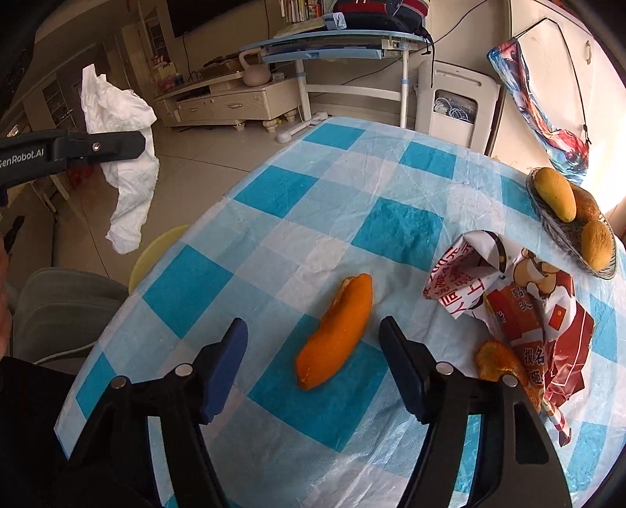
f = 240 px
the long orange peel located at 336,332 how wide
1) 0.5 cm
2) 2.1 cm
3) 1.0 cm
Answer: 2)
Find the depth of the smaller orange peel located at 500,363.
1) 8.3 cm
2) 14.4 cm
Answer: 1)
